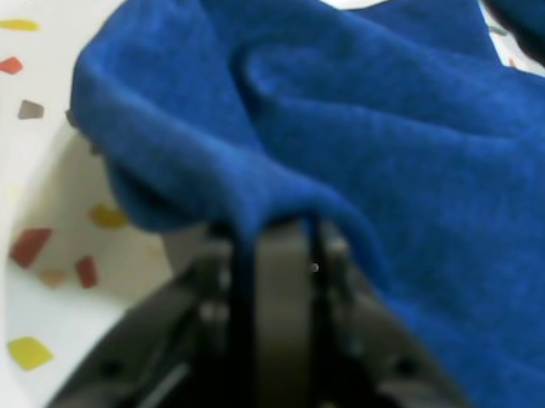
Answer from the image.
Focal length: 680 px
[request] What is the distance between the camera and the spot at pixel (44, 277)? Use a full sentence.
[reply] The spot at pixel (44, 277) has a depth from the camera of 20.6 centimeters.
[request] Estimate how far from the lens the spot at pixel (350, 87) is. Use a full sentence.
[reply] As far as I can tell, the spot at pixel (350, 87) is 20.3 centimeters from the camera.
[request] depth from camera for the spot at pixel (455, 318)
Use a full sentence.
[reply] The distance from the camera to the spot at pixel (455, 318) is 19.8 centimeters.
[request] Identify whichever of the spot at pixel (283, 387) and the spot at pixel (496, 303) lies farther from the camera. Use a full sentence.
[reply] Between the spot at pixel (496, 303) and the spot at pixel (283, 387), the one that lies farther from the camera is the spot at pixel (496, 303).
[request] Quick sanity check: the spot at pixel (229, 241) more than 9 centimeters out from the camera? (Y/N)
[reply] Y
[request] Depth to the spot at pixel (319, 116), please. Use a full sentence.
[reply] From the viewpoint of this photo, the spot at pixel (319, 116) is 19.5 centimeters away.
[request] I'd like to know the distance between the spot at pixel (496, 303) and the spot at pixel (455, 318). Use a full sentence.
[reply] The actual distance between the spot at pixel (496, 303) and the spot at pixel (455, 318) is close to 1.4 centimeters.
